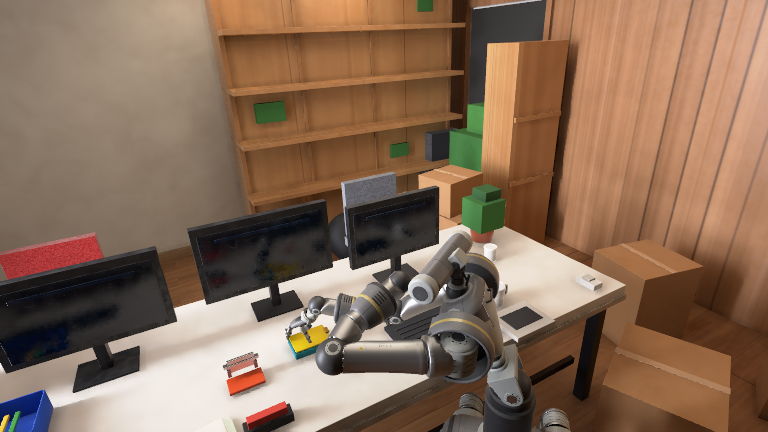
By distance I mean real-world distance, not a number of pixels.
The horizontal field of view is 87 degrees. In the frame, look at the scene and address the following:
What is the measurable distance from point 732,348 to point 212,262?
3.155 meters

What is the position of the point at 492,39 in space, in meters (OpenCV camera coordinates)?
(1.134, -1.844, 4.241)

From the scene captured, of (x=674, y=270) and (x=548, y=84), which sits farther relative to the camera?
(x=548, y=84)

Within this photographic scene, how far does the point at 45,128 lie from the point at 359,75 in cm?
266.5

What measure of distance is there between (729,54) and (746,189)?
0.857 metres

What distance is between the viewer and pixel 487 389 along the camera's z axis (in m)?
1.386

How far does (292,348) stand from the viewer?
1.657 meters

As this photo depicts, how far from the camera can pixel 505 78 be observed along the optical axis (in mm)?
3259

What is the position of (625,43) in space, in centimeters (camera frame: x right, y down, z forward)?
(181.9, -129.9, 305.8)

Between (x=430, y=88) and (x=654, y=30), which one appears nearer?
(x=654, y=30)

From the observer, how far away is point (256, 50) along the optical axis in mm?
3447

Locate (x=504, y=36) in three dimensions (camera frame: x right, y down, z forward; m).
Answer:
(1.214, -1.809, 4.091)

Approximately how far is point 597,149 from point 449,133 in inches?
62.08

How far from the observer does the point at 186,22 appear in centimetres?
348.8

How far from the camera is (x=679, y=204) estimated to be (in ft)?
9.768

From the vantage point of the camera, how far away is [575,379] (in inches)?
89.65

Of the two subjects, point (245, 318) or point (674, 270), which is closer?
point (245, 318)

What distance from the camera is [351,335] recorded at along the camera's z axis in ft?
3.563

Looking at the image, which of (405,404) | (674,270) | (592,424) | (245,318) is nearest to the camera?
(405,404)

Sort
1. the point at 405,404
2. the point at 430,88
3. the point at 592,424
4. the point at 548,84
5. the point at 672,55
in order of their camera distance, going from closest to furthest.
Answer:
the point at 405,404 < the point at 592,424 < the point at 672,55 < the point at 548,84 < the point at 430,88

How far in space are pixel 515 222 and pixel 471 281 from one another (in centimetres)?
261.9

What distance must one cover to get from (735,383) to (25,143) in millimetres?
5209

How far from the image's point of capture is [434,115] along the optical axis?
4420 millimetres
